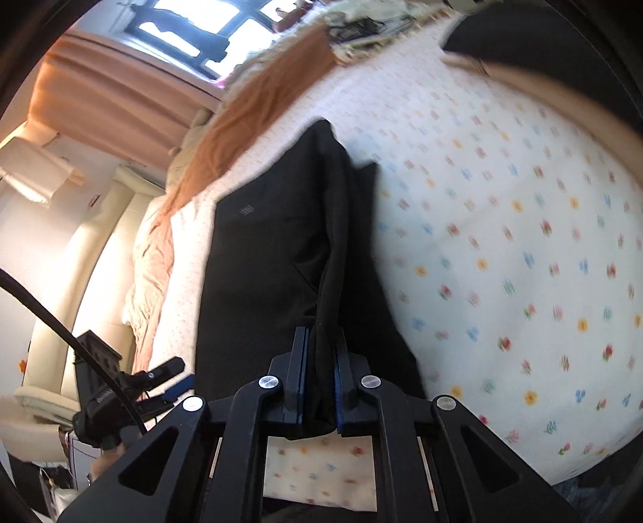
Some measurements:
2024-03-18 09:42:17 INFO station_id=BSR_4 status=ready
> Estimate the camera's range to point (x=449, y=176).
0.188 m
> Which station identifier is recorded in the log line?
BSR_4
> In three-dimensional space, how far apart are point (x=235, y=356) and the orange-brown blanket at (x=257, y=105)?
0.803 m
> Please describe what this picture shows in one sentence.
A black gripper is positioned at a folded black garment lying on a bed with a white, colourfully patterned sheet, with a window and a curtain in the background.
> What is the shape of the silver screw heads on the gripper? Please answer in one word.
Round
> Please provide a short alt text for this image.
A black gripper reaches a dark folded garment on a patterned bed.
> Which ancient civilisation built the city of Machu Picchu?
The Inca civilisation
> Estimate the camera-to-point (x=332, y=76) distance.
0.559 m
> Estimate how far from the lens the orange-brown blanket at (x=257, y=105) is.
0.688 m
